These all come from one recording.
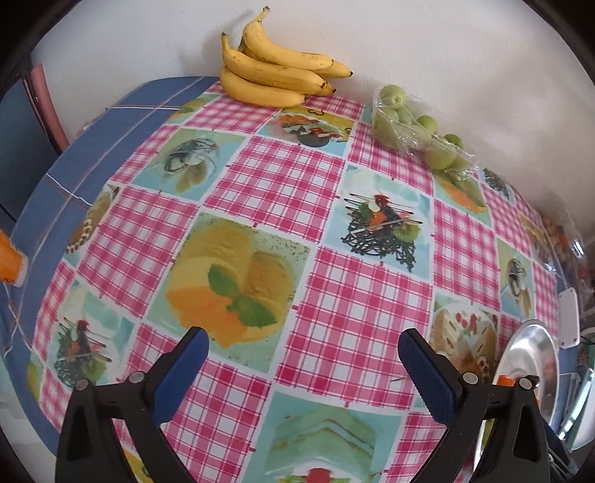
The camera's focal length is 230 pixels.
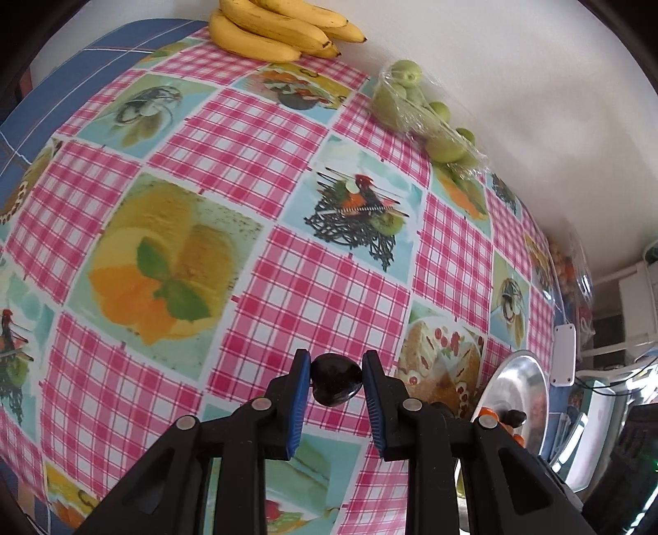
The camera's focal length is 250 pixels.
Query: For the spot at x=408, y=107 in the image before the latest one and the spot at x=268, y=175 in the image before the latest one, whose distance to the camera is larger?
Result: Of the spot at x=408, y=107 in the image before the latest one and the spot at x=268, y=175 in the image before the latest one, the one with the larger depth is the spot at x=408, y=107 in the image before the latest one.
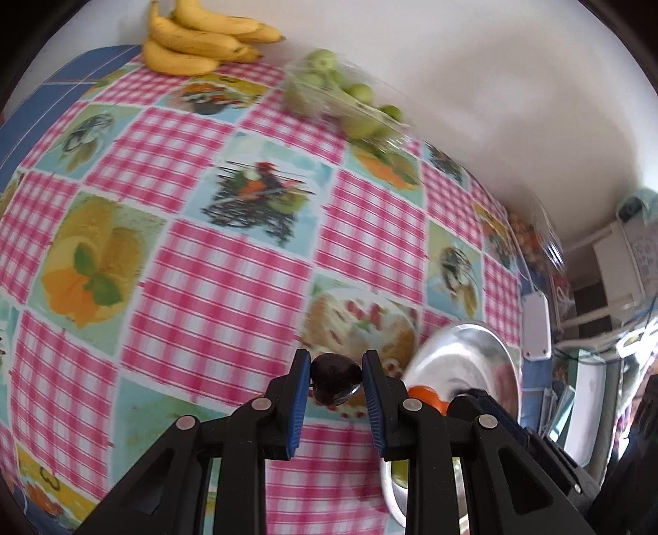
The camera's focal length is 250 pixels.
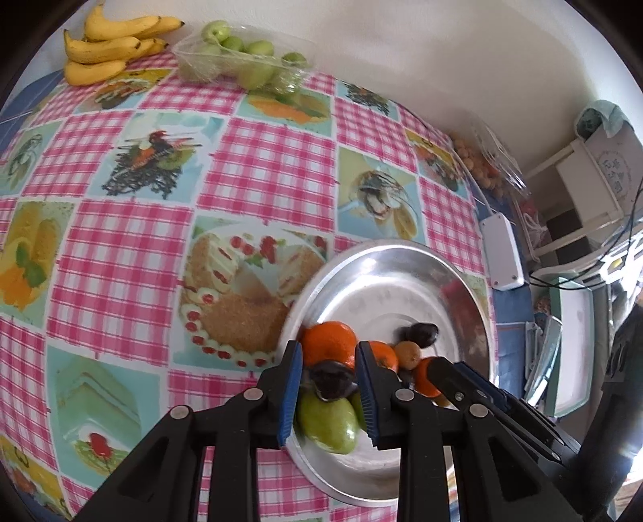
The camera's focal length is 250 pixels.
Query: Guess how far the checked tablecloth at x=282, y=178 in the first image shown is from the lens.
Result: The estimated depth of the checked tablecloth at x=282, y=178 in the first image shown from the camera is 23.7cm.
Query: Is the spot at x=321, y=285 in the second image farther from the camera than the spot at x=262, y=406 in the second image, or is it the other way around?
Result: For the spot at x=321, y=285 in the second image versus the spot at x=262, y=406 in the second image, the deeper object is the spot at x=321, y=285 in the second image.
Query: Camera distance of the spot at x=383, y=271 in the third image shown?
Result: From the look of it, the spot at x=383, y=271 in the third image shown is 24.2cm from the camera.
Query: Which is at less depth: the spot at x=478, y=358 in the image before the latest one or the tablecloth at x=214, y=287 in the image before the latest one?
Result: Weighing the spot at x=478, y=358 in the image before the latest one against the tablecloth at x=214, y=287 in the image before the latest one for camera distance, the nearer is the tablecloth at x=214, y=287 in the image before the latest one.
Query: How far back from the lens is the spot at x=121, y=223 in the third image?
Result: Looking through the camera, the spot at x=121, y=223 in the third image is about 14.7cm away.
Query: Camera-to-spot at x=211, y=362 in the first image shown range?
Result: The distance from the camera to the spot at x=211, y=362 in the first image shown comes out to 15.6cm.
